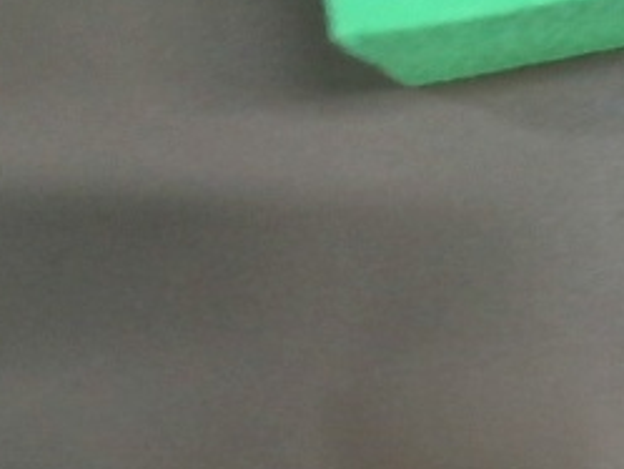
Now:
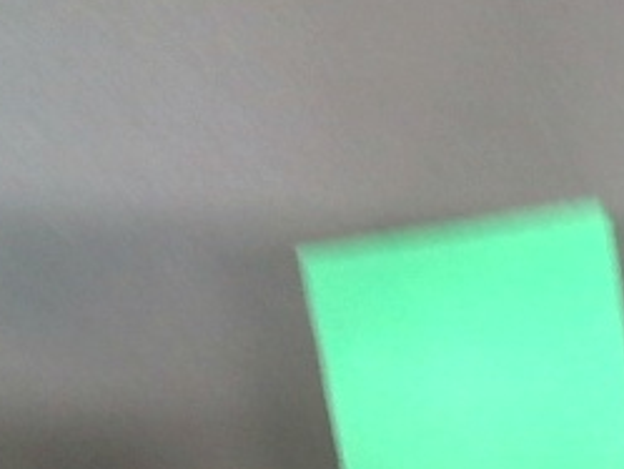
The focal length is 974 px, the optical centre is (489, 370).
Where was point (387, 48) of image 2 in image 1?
out of view
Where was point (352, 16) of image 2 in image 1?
out of view
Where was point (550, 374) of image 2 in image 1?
out of view
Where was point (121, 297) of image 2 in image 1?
out of view
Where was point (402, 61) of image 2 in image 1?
out of view
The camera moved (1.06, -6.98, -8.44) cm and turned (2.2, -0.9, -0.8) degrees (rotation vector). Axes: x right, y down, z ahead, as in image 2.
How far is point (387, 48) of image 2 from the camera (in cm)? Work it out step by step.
Same point in image 1: out of view, so can't triangulate
Depth by eye ≈ 23.9 cm
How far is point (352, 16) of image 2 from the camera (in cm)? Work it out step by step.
Same point in image 1: out of view, so can't triangulate
Depth by eye ≈ 23.8 cm
